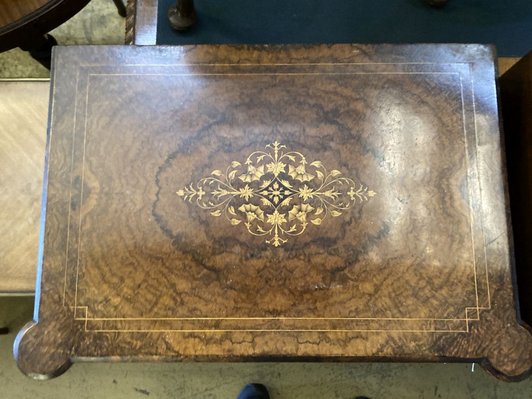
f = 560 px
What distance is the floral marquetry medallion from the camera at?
73.1 centimeters
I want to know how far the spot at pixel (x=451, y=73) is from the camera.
75.3 centimeters
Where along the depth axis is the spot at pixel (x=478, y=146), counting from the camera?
73.6 centimeters
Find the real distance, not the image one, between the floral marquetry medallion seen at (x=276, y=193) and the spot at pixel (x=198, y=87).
17.8 centimeters
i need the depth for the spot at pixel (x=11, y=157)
86.0 centimeters
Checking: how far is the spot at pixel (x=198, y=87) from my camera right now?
75.3 centimeters
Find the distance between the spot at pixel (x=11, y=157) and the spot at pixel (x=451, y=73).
65.6 centimeters
